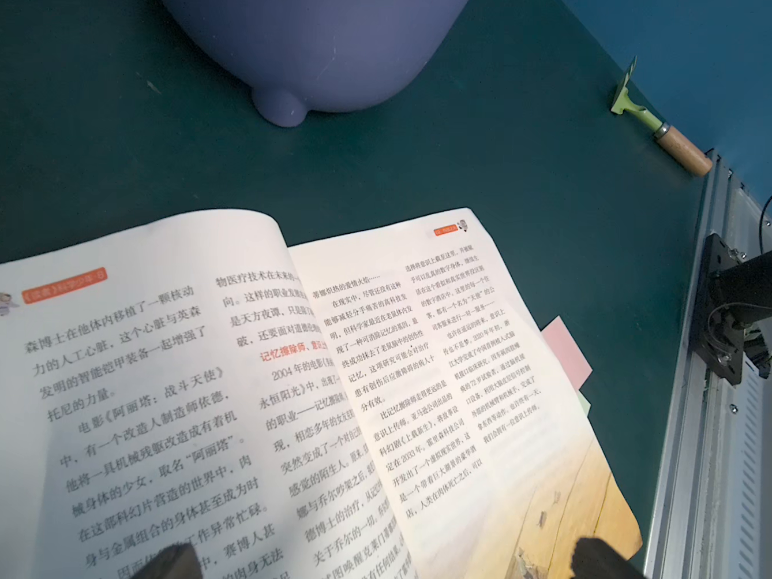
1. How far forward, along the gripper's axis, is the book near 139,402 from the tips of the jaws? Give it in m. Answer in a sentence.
Ignoring sideways offset, the book near 139,402 is ahead of the fingertips along the tool axis by 0.059 m.
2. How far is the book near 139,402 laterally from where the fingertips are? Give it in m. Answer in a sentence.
The off-center distance of the book near 139,402 from the gripper centerline is 0.098 m left.
